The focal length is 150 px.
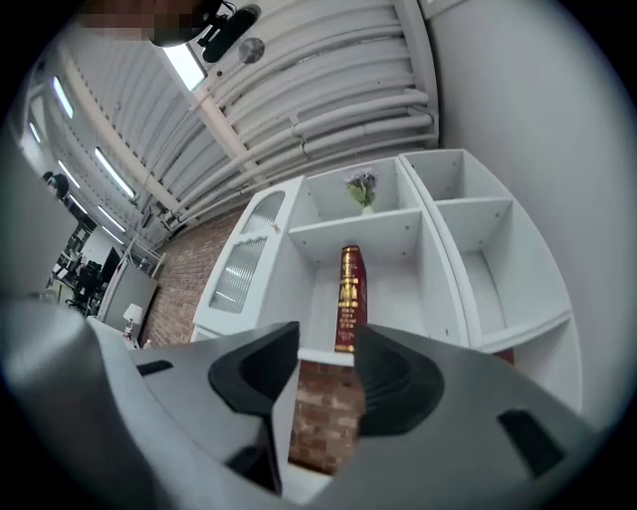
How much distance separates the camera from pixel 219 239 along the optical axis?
1375mm

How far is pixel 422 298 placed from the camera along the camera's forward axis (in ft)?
1.29

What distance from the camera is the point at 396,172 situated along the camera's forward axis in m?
0.52

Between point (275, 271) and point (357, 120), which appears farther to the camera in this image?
point (357, 120)

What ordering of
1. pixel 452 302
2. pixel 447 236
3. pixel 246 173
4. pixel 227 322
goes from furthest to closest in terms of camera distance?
1. pixel 246 173
2. pixel 227 322
3. pixel 447 236
4. pixel 452 302

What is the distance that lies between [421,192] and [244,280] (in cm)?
54.5

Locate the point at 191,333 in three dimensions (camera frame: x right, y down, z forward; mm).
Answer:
(-908, 570, 788)

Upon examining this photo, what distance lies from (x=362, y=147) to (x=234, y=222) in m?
1.40

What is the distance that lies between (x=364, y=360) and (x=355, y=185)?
1.752ft

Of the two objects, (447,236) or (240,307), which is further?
(240,307)

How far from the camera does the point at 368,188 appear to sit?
1.653ft

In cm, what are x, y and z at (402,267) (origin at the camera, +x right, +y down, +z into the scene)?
(29.2, 5.5, 49.7)

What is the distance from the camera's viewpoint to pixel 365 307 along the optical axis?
39.7cm

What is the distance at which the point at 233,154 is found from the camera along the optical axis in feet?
4.34

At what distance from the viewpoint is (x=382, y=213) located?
365mm

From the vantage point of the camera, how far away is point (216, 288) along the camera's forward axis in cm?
42.8

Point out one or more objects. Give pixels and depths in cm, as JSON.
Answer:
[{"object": "small flower vase", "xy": [361, 187], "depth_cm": 50.3}, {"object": "book", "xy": [349, 298], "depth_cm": 34.5}]

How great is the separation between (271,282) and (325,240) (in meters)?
0.21
